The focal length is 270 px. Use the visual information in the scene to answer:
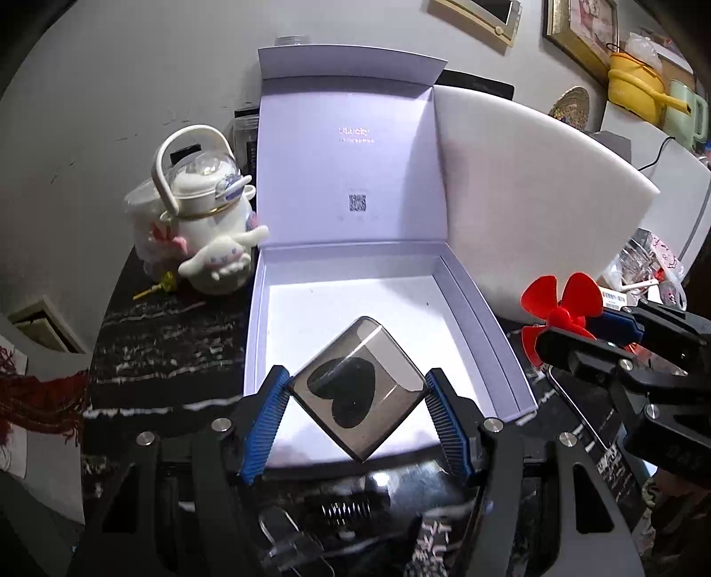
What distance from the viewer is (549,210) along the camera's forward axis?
0.218 meters

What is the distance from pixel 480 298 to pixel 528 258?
0.273 feet

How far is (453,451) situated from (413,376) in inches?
1.39

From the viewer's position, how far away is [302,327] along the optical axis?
0.283m

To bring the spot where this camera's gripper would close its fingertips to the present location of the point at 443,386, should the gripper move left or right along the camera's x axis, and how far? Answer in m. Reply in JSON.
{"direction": "right", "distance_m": 0.035}

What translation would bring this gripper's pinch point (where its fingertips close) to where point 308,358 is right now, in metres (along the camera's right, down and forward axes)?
(-0.044, 0.022, 0.127)

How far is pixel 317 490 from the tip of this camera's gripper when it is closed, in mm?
127

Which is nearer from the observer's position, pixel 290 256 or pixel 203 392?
pixel 203 392

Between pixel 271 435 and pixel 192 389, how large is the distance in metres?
0.192

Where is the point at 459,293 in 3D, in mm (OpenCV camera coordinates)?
(120, -8, 295)

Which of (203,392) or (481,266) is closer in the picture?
(203,392)

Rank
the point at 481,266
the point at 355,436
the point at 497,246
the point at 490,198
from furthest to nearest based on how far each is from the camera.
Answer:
the point at 481,266 > the point at 497,246 > the point at 490,198 > the point at 355,436

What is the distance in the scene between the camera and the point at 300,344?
0.268 meters

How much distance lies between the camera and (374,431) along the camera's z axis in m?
0.093

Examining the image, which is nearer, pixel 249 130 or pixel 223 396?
pixel 223 396

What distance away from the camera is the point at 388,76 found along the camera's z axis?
261mm

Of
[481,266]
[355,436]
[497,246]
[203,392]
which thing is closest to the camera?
[355,436]

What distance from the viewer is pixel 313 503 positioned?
0.157 meters

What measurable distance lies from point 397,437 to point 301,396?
0.157 meters

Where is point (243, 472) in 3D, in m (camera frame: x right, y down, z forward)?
(-0.031, 0.048, 0.061)

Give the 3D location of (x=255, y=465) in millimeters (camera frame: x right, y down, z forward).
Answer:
(-30, 50, 68)

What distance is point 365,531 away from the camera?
153 mm

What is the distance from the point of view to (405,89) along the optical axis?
27.2cm

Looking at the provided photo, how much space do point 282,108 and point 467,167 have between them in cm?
22.6

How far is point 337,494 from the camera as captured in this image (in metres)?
0.163

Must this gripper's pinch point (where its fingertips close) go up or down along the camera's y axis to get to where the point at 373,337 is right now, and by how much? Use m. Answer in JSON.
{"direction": "up", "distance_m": 0.021}

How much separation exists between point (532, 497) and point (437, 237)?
0.309 meters
